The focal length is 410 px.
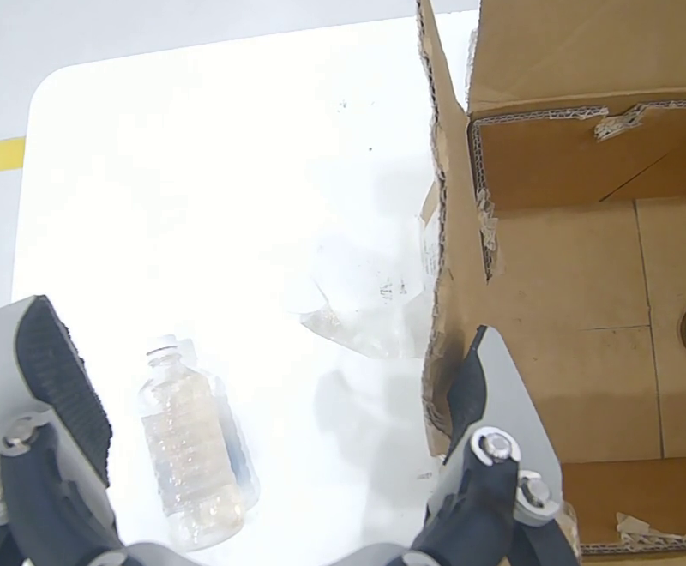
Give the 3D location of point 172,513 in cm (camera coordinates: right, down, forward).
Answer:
(-14.3, 19.7, 31.6)

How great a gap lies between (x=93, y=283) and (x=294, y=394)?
0.244m

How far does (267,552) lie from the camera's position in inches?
13.71

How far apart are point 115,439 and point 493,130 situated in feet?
1.346

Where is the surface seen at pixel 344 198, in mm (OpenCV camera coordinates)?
(1, -82, 410)

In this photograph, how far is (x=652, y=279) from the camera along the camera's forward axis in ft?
1.270

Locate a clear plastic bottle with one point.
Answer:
(189, 445)

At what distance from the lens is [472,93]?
241 mm

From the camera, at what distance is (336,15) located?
1.142 metres

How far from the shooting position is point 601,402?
37.0 centimetres

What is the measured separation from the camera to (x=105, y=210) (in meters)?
0.410

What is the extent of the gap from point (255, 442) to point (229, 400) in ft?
0.151

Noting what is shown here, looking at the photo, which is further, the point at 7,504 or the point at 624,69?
the point at 624,69

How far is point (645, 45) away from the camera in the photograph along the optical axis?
230 millimetres

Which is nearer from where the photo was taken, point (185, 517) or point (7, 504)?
point (7, 504)

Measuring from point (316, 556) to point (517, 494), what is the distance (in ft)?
1.110

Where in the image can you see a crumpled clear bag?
(367, 307)

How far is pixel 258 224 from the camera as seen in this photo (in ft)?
1.332
